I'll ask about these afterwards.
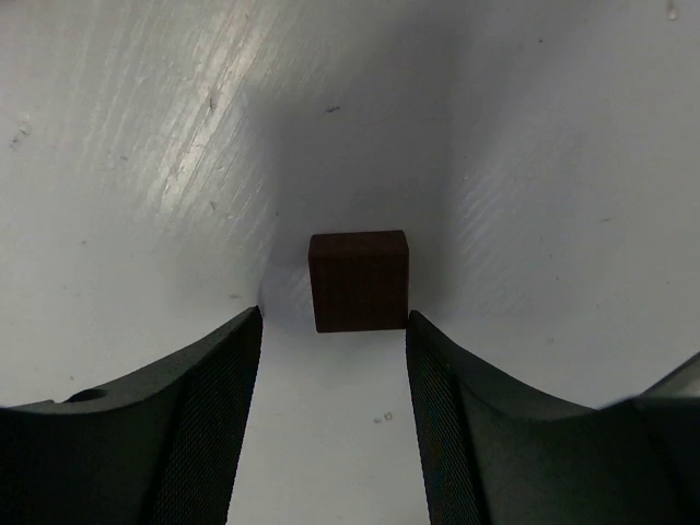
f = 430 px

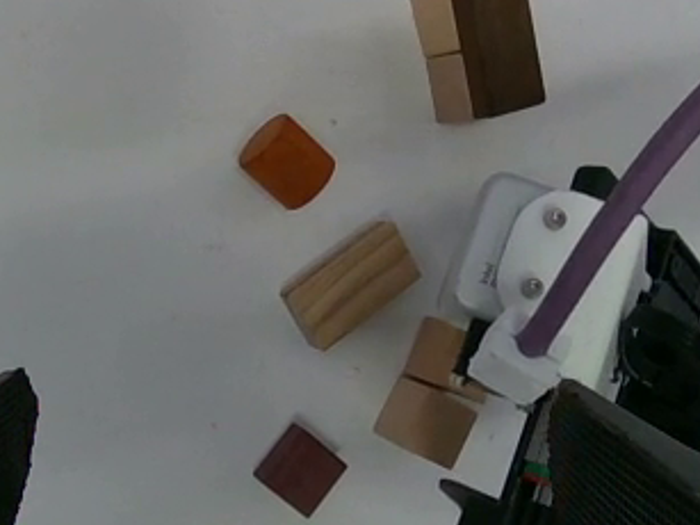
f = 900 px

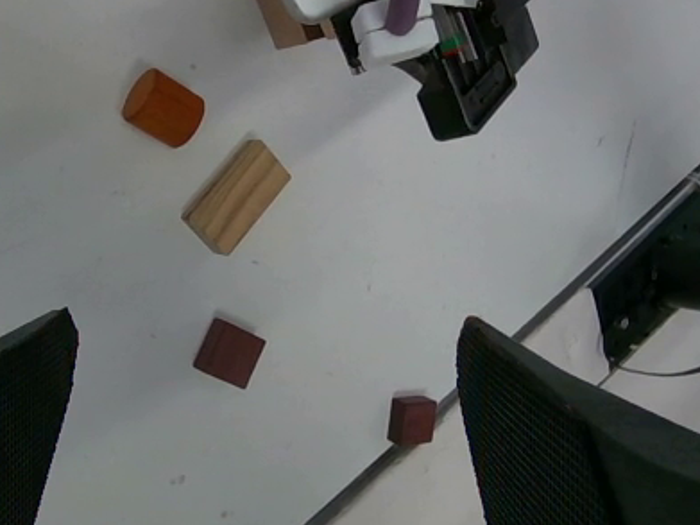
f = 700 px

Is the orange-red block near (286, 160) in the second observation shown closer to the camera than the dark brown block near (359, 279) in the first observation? nope
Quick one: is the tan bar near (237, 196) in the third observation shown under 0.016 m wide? nope
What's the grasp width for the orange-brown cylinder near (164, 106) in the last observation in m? 0.039 m
